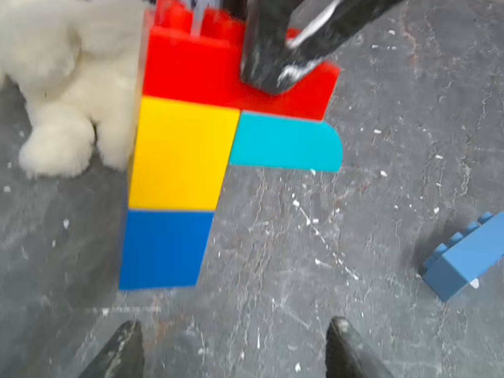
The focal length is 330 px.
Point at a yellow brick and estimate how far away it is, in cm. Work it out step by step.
Pixel: (186, 132)
Edge pixels: (174, 209), (191, 103)
Size in the image = √((191 − 174)² + (209 − 103)²) = 107 px
Real size ≈ 3.5 cm
Depth = focal length × real size ÷ size in the image = 330 × 3.5 ÷ 107 = 10.8 cm
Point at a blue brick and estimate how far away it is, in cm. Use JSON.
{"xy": [461, 259], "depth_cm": 20.8}
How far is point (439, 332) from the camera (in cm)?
21.0
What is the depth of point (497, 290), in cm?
22.6
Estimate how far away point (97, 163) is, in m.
0.302
